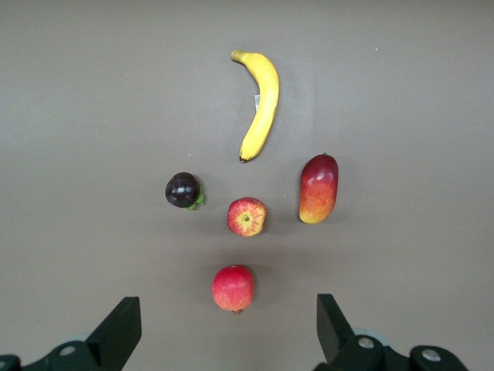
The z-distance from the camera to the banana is 49cm.
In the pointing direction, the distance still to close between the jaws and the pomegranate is 33cm.
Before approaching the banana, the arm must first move 3cm to the right and 23cm up.
